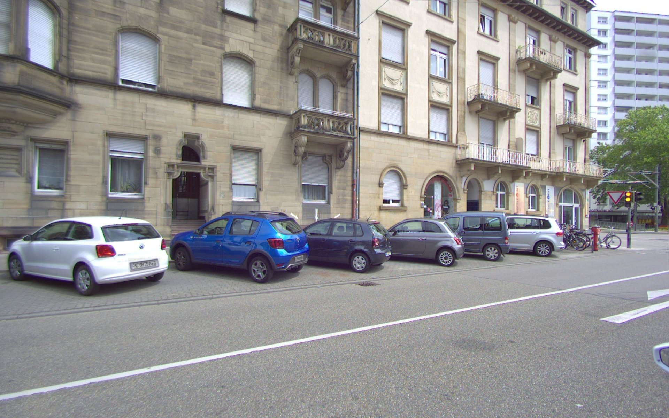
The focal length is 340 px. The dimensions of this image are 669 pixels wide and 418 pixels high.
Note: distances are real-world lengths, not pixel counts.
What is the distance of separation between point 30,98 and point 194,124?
15.4ft

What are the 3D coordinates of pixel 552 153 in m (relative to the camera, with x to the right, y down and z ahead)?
(16.22, -4.18, 25.86)

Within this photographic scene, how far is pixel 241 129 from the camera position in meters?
14.0

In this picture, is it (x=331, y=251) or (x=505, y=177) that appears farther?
(x=505, y=177)

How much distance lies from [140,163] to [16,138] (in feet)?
11.0

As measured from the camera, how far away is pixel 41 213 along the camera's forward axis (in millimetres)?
10803

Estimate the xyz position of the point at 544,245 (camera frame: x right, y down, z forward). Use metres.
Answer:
(8.68, 1.37, 14.35)

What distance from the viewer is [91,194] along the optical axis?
37.6ft

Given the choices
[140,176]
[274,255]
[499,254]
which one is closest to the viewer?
[274,255]

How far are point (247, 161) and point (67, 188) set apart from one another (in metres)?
6.10

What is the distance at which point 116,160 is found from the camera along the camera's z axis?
40.9 ft

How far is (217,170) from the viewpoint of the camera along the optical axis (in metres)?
13.5

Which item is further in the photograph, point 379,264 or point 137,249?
point 379,264

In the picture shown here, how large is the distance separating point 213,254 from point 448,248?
23.9ft

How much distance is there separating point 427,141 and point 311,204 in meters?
8.08

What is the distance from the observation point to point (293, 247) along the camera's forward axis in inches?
342

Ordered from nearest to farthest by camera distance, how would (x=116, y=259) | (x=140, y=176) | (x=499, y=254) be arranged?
(x=116, y=259) → (x=140, y=176) → (x=499, y=254)

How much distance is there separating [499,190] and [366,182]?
36.9 ft

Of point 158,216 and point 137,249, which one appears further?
point 158,216

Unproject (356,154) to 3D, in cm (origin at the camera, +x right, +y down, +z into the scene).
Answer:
(96, -269, 1694)

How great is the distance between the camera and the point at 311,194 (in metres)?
16.5

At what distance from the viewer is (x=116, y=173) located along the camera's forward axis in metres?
12.5

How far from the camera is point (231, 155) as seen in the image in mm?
14038
